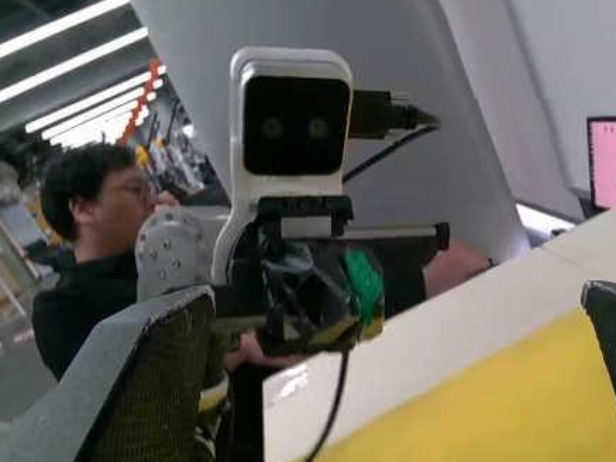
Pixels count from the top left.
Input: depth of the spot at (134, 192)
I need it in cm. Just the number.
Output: 105
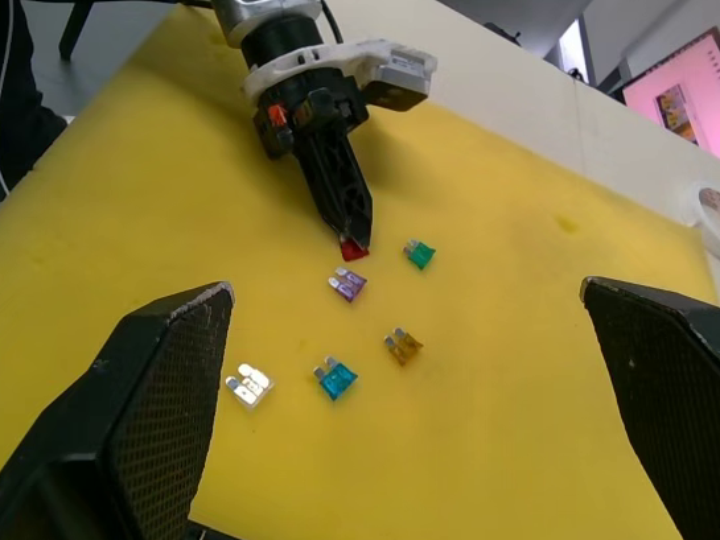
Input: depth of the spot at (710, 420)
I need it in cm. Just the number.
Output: 7
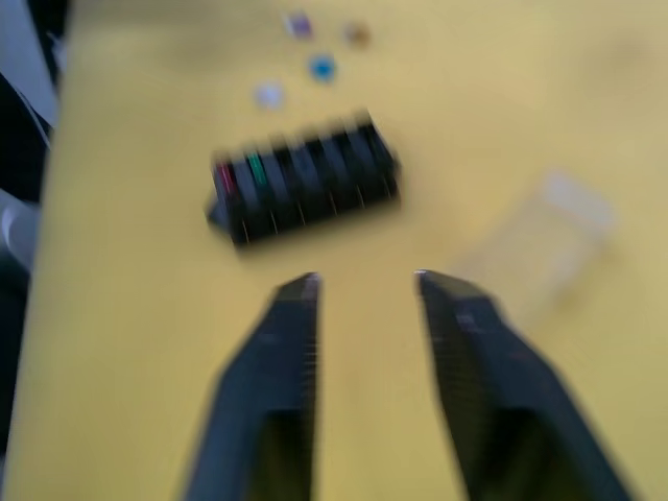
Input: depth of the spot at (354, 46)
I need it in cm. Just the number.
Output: 32
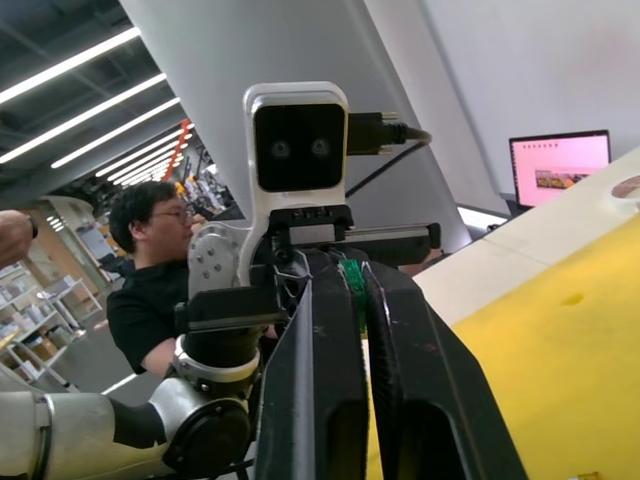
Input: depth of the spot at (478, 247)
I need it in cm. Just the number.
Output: 68
